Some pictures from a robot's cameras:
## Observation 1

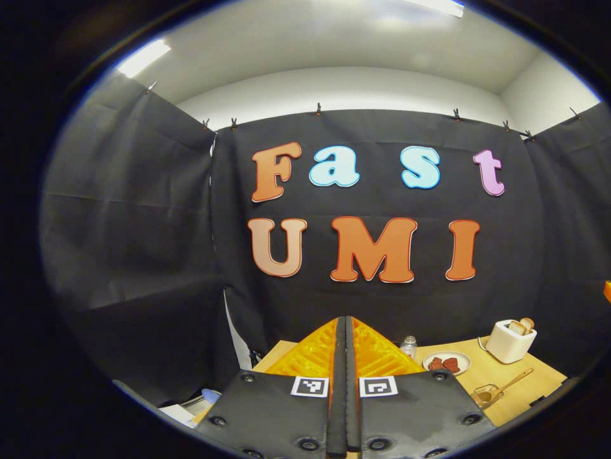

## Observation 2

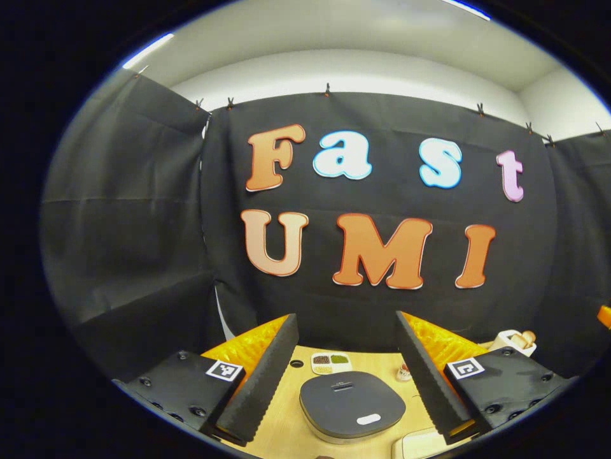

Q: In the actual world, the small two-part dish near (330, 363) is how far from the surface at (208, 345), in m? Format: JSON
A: {"result_m": 0.65}
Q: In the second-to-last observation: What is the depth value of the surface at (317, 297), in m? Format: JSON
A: {"result_m": 0.89}
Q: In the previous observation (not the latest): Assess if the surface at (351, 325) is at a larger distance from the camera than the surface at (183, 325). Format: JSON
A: {"result": false}
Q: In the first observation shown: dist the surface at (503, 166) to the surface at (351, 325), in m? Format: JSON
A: {"result_m": 1.14}
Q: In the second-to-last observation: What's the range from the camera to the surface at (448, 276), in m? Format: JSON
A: {"result_m": 0.69}
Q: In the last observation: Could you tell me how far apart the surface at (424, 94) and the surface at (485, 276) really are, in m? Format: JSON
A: {"result_m": 1.00}
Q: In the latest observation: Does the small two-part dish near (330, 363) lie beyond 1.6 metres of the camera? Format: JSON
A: {"result": false}
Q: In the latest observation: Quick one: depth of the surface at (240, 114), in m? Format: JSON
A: {"result_m": 0.88}
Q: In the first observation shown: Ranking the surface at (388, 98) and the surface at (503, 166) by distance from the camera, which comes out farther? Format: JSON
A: {"result": "surface at (388, 98)"}
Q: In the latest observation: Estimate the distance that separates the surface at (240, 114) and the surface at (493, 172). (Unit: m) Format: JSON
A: {"result_m": 1.26}
